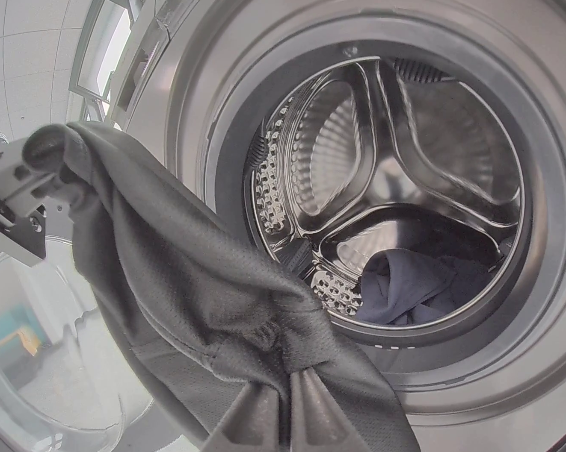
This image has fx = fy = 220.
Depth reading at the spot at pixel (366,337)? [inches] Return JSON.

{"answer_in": 9.8}

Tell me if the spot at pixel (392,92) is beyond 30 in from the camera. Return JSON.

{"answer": false}

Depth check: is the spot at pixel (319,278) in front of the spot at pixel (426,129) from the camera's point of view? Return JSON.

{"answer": false}

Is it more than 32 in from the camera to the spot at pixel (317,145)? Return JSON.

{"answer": false}

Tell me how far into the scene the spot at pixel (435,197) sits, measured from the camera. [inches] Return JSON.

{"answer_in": 13.6}

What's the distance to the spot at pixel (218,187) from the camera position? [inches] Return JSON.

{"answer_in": 9.0}

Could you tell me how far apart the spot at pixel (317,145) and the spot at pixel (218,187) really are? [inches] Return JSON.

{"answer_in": 11.9}

